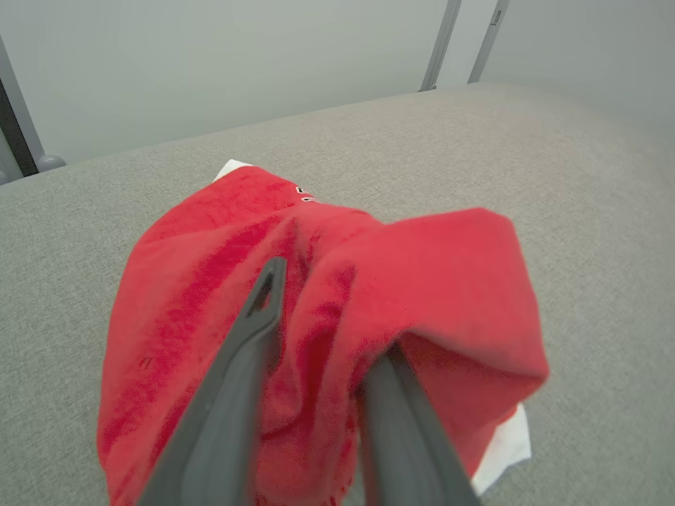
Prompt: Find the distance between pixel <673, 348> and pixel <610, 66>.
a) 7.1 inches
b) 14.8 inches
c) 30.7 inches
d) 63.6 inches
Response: c)

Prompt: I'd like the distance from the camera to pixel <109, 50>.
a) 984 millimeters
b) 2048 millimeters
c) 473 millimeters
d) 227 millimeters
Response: c)

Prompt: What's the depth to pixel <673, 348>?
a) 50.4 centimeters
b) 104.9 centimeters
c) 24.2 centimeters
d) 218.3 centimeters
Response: c)

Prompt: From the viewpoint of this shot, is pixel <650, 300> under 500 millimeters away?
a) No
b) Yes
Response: b)

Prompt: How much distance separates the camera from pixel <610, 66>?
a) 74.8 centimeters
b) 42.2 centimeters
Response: a)

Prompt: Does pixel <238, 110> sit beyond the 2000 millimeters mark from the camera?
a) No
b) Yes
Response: a)

